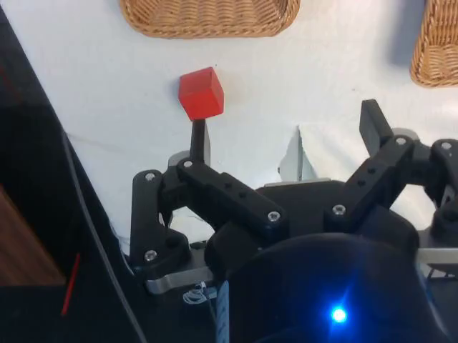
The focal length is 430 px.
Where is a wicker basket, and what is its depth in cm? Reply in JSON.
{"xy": [158, 18], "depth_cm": 50.7}
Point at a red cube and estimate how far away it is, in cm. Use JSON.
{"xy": [201, 94], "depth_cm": 58.1}
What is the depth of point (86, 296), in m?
1.153
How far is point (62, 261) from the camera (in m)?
1.217
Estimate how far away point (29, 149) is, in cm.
148.3
